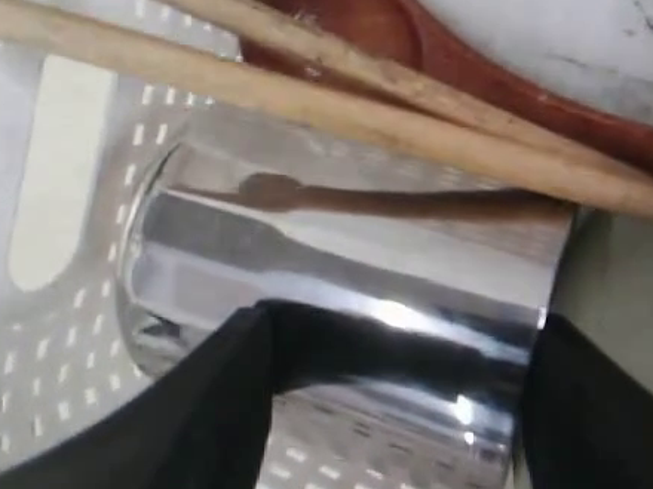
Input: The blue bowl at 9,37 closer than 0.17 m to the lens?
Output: I don't see a blue bowl.
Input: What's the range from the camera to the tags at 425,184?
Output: The camera can't see the tags from here.
Input: Do you have the steel cup in sight?
Output: yes
